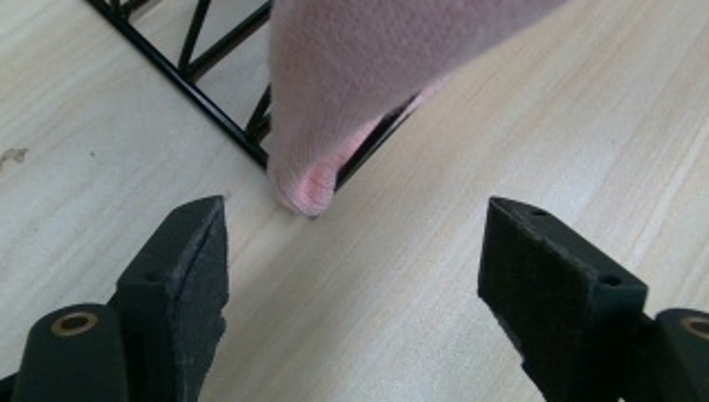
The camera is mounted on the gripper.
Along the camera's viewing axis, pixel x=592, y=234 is 19 cm out.
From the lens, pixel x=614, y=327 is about 7 cm away.
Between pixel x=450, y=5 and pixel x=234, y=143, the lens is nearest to pixel x=450, y=5.
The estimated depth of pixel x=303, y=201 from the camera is 15 cm.
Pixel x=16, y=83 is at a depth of 15 cm.
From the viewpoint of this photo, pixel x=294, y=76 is 9 cm away.
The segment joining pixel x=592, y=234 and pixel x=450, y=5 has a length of 14 cm.
